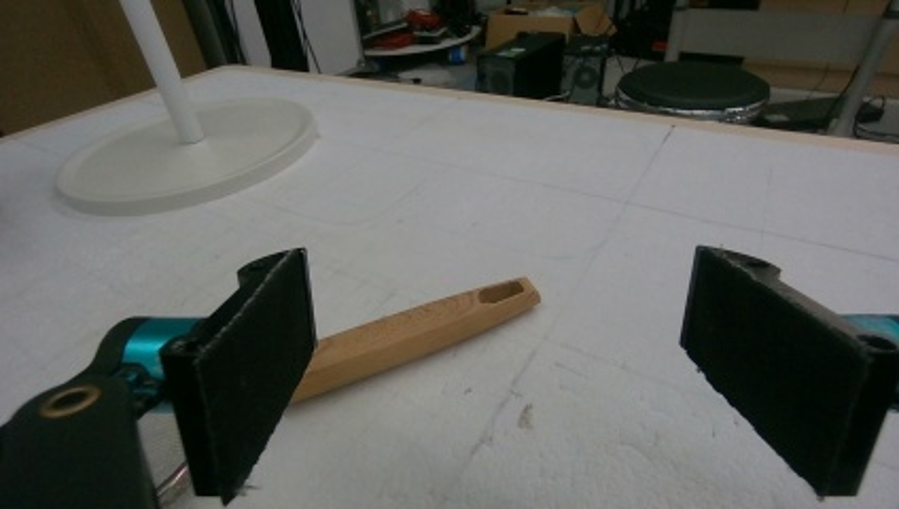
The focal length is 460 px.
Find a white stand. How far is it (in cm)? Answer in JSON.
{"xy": [172, 164], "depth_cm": 36.7}
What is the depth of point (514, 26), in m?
2.605
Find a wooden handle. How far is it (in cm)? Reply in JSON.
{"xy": [384, 344], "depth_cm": 18.6}
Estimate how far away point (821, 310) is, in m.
0.069
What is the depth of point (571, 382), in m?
0.183
